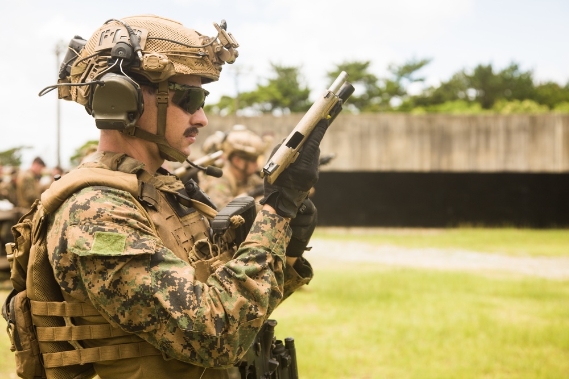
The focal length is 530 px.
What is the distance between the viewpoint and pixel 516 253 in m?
13.9

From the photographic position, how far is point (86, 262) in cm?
169

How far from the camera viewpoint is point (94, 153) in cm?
217

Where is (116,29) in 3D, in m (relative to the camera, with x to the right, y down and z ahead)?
(-0.64, -0.61, 2.04)

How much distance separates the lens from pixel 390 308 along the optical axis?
7.64 meters

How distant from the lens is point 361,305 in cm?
790

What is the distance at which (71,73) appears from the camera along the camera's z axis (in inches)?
84.7

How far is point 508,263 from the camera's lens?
40.2ft

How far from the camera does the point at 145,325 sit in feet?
5.64

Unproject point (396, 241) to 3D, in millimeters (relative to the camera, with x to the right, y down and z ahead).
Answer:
(3643, 1697, 17266)

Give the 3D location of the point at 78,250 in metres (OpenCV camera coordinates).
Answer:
(-0.65, 0.19, 1.68)

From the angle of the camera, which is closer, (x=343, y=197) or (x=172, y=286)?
(x=172, y=286)

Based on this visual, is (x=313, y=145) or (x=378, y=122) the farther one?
(x=378, y=122)

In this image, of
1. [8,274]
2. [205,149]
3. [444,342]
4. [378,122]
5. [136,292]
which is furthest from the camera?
[378,122]

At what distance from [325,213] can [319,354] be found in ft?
57.9

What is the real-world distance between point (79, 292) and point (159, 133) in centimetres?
67

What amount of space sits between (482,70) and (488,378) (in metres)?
39.2

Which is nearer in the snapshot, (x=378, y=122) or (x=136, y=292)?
(x=136, y=292)

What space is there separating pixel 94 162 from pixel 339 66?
4001cm

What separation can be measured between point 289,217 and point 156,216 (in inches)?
19.7

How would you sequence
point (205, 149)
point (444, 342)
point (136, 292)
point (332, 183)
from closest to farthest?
point (136, 292) → point (444, 342) → point (205, 149) → point (332, 183)

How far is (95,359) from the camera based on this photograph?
1872 millimetres

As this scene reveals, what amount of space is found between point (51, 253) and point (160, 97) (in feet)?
2.29
